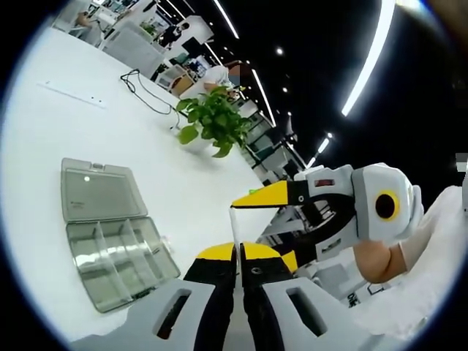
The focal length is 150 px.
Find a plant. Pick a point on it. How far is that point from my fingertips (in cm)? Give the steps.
Where the fingertips would meet: at (241, 247), depth ≈ 11.6 cm
Plant: at (212, 115), depth ≈ 59.0 cm
Forward = object depth − fingertip depth = 59.0 − 11.6 = 47.4 cm
Right of the fingertips ≈ -10.5 cm
Down from the fingertips ≈ -30.1 cm
Total distance = √(forward² + right² + down²) = √(47.4² + (-10.5)² + (-30.1)²) = 57.1 cm
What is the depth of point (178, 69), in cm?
213.2
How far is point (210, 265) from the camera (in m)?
0.076
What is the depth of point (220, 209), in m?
0.575
